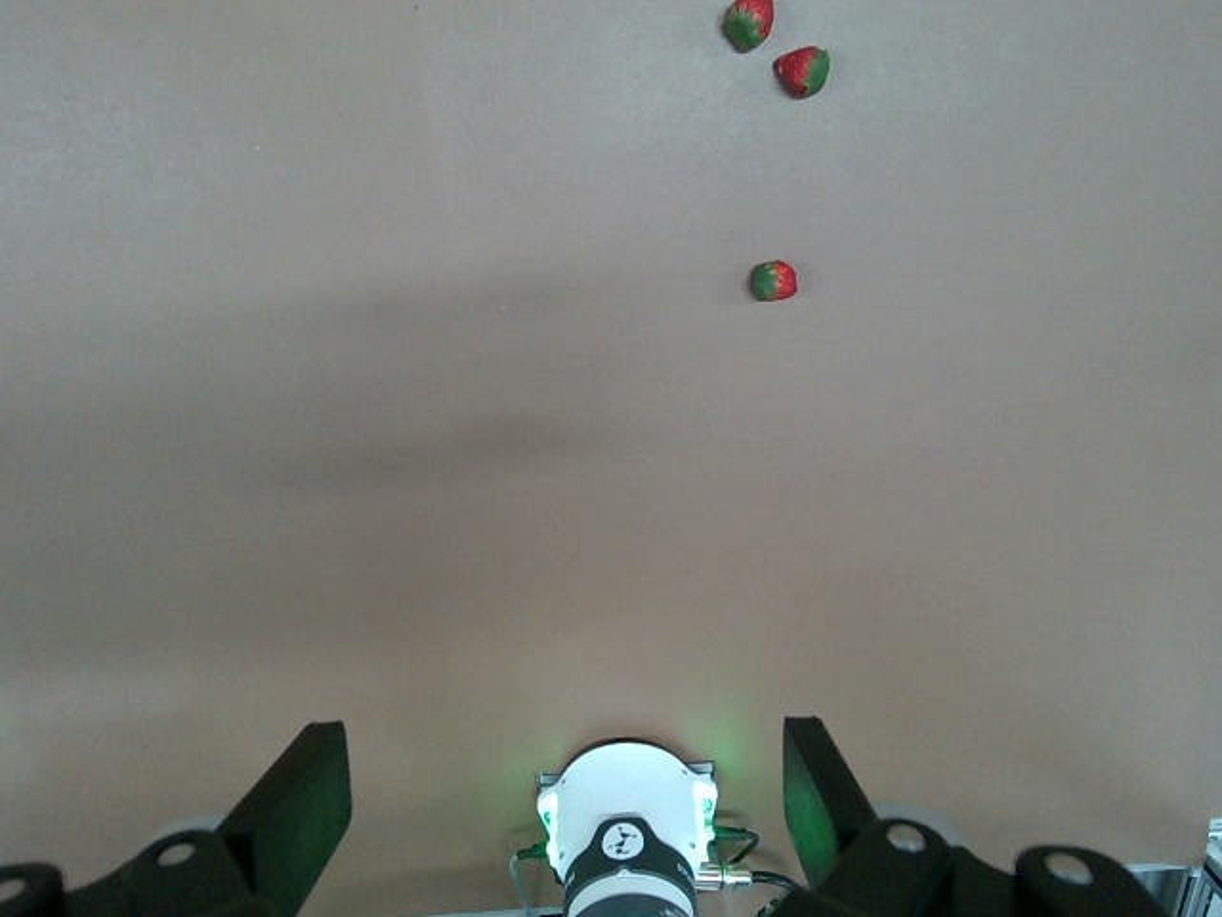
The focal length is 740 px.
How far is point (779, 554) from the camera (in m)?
0.678
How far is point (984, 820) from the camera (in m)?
0.801
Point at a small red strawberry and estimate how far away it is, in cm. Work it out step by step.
Position in the image: (799, 67)
Opposite edges: (794, 49), (816, 92)
Apparent size = sqrt((816 - 794)**2 + (92 - 49)**2) = 48 px
Physical size ~ 3.2 cm
Depth = focal length * physical size / apparent size = 740 * 3.2 / 48 = 49.3 cm
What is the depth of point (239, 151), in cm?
55.0
